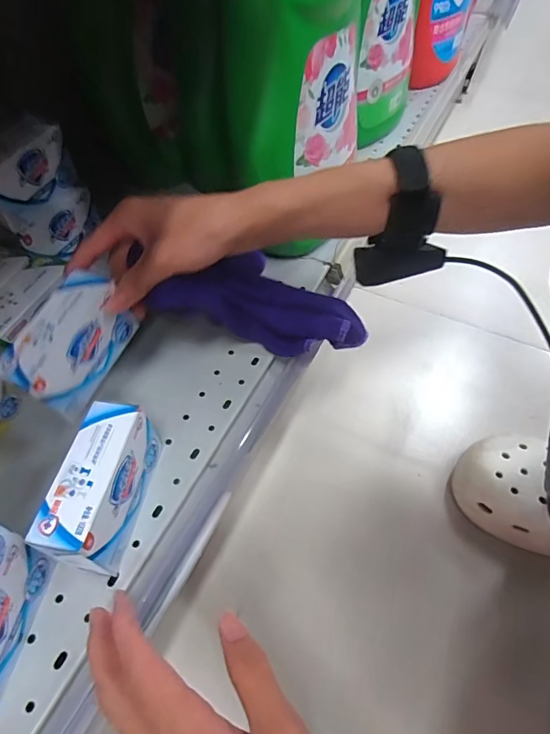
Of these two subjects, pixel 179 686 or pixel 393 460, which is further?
pixel 393 460

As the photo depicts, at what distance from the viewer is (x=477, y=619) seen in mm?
417

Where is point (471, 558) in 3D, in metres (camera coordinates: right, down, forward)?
(0.196, 0.191, 0.444)

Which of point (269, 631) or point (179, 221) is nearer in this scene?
point (179, 221)

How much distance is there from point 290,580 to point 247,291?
0.282 metres

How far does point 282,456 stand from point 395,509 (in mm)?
132

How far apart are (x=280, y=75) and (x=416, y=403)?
0.385 meters

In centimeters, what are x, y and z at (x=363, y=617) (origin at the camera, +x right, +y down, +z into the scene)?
(8.4, 23.6, 41.9)

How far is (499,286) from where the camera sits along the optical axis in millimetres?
613

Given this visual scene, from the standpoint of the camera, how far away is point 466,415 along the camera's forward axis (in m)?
0.549

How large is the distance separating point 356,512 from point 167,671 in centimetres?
29.6

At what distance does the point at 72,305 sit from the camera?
0.321 meters

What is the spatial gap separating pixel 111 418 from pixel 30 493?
0.333 ft

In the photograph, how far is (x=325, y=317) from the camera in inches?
15.38

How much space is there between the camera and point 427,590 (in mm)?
430

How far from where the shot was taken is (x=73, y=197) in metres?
0.462

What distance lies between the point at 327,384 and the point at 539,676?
342 mm

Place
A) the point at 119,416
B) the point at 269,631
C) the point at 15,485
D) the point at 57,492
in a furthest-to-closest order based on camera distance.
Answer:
the point at 269,631
the point at 15,485
the point at 119,416
the point at 57,492

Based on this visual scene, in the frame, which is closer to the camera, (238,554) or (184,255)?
(184,255)

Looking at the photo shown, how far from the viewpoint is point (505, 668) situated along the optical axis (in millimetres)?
396

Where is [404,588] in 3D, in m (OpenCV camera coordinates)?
(0.126, 0.215, 0.432)

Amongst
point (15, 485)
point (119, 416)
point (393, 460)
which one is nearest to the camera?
point (119, 416)

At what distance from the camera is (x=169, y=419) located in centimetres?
36.8
